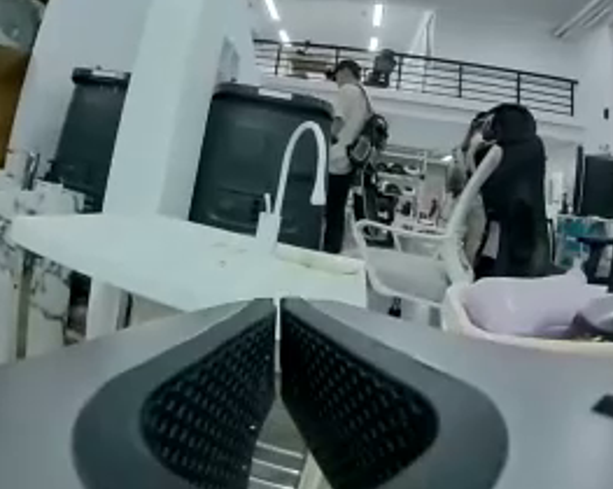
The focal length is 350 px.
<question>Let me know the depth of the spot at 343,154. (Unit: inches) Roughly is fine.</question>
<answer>About 57 in.</answer>
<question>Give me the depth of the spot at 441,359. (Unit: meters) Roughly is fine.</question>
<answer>About 0.08 m.</answer>
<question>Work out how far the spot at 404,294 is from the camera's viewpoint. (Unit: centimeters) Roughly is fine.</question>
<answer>About 120 cm.</answer>
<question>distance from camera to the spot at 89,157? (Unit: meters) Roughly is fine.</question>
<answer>About 1.39 m.</answer>
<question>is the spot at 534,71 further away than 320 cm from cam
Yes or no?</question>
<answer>Yes.</answer>
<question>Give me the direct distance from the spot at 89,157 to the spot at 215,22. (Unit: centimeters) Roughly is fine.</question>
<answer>About 86 cm.</answer>
